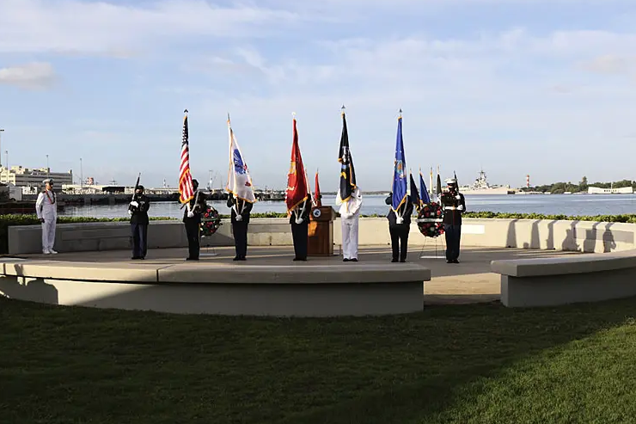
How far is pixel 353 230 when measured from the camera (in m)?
15.8

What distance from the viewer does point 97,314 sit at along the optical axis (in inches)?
362

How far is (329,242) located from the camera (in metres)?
17.4

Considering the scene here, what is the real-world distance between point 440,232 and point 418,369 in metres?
10.0

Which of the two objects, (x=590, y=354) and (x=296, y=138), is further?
(x=296, y=138)

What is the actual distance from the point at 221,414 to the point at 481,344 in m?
3.21

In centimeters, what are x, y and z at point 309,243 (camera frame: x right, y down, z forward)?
(-19, 73, 1741)

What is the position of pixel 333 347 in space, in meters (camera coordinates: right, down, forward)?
(0.16, 1.34, 7.60)

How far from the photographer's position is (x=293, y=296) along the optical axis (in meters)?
9.13

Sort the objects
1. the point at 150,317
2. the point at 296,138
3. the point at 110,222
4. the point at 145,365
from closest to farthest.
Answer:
1. the point at 145,365
2. the point at 150,317
3. the point at 296,138
4. the point at 110,222

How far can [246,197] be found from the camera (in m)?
15.8

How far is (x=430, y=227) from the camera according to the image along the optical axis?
16.6 m

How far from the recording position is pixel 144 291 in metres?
9.44

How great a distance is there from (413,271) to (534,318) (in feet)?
4.94

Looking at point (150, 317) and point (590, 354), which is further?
point (150, 317)

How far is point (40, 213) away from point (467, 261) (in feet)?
32.4

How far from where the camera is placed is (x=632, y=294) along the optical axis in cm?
1104

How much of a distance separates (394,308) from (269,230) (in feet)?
38.6

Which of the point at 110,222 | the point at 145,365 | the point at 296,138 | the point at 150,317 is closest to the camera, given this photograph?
the point at 145,365

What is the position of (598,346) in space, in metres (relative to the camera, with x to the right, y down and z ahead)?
(2.74, 1.31, 7.49)

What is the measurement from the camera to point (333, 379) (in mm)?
6401

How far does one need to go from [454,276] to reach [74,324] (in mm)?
6735

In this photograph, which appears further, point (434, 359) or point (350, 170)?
point (350, 170)
